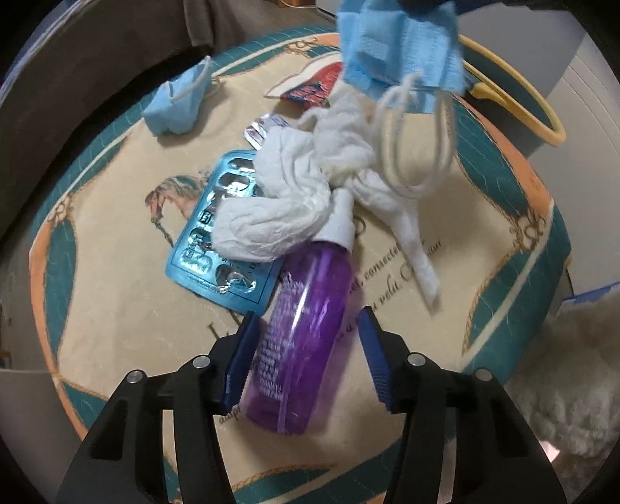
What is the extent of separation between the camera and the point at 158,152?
0.163m

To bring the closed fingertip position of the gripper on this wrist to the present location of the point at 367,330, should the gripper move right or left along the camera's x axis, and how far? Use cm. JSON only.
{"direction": "right", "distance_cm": 2.6}

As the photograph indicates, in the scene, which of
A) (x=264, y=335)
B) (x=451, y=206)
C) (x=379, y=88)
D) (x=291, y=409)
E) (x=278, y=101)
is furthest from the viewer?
(x=278, y=101)

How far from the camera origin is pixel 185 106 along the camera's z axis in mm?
148

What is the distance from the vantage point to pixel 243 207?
119 mm

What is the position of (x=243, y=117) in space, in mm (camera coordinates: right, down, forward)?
(-56, -116, 170)

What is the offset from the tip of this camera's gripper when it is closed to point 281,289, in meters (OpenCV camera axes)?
(-0.014, -0.018, -0.014)

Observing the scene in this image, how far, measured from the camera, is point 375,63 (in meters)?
0.064

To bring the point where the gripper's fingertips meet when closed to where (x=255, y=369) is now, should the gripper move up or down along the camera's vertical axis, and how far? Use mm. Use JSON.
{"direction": "down", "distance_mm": 20}

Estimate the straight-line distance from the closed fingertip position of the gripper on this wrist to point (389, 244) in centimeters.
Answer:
6.3

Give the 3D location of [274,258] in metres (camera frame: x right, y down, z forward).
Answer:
(-0.018, 0.001, 0.117)

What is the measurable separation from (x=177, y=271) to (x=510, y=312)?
216 mm

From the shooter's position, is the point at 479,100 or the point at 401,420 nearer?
the point at 401,420

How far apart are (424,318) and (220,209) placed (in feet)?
0.424

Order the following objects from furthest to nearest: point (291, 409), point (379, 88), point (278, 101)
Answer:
point (278, 101) → point (291, 409) → point (379, 88)

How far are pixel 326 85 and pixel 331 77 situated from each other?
0.042ft

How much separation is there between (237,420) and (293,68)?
0.970 feet

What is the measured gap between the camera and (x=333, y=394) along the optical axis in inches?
4.34

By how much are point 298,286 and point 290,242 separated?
0.022 meters

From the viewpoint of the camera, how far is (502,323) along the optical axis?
0.114m

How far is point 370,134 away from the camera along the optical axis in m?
0.127

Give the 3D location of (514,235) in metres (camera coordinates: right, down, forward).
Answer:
(0.152, -0.015, 0.129)

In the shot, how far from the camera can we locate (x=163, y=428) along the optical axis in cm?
10.2

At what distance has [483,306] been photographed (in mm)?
120

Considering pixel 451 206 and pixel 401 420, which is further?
pixel 451 206

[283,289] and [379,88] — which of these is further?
[283,289]

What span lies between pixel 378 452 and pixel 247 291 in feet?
0.394
